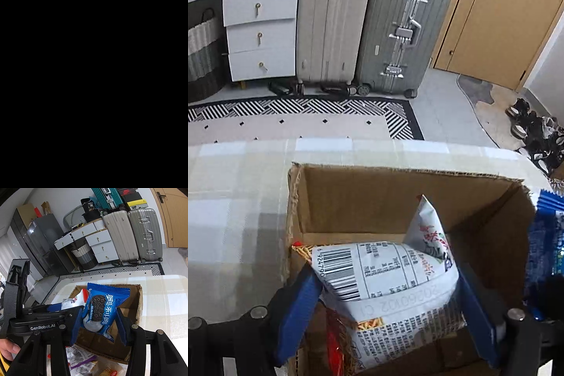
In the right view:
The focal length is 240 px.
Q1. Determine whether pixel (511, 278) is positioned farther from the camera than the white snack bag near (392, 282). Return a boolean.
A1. True

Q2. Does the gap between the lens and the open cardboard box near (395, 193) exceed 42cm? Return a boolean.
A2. False

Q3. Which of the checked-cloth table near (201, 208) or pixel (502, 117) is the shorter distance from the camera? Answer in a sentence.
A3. In this photo, of the checked-cloth table near (201, 208) and pixel (502, 117), the one closer to the camera is the checked-cloth table near (201, 208).

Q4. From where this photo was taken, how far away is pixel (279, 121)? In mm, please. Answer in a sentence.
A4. The depth of pixel (279, 121) is 1137mm.

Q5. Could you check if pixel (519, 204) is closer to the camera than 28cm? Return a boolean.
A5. True

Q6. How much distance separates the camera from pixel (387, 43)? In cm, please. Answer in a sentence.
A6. Pixel (387, 43) appears at a camera distance of 114.4cm.

